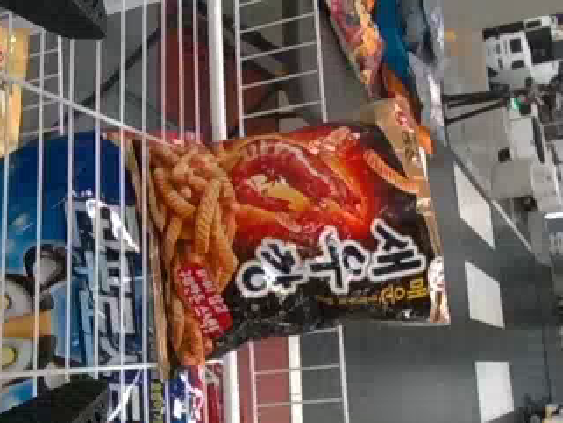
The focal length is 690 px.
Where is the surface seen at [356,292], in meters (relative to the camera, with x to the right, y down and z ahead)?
(0.053, 0.056, 0.476)

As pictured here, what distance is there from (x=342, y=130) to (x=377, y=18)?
1.294 meters

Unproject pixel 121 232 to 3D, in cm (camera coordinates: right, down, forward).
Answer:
(-11.8, 1.6, 54.3)

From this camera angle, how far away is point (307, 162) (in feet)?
1.581

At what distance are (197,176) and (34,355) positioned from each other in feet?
0.580

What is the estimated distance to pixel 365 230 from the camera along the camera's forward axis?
478 mm

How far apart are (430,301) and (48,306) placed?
0.278 meters

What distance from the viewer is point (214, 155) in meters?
0.497

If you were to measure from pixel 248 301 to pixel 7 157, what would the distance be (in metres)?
0.233

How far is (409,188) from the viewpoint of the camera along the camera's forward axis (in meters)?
0.491

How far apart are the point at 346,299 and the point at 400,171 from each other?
100 mm

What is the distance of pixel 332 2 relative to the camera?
1.405 m

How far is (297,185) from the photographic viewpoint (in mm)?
478

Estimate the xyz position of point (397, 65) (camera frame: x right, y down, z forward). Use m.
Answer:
(0.288, -0.363, 1.695)

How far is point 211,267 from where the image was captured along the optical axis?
1.551ft

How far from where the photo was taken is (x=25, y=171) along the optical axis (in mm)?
552

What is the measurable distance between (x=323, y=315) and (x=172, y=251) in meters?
0.111

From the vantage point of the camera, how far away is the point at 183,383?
21.63 inches
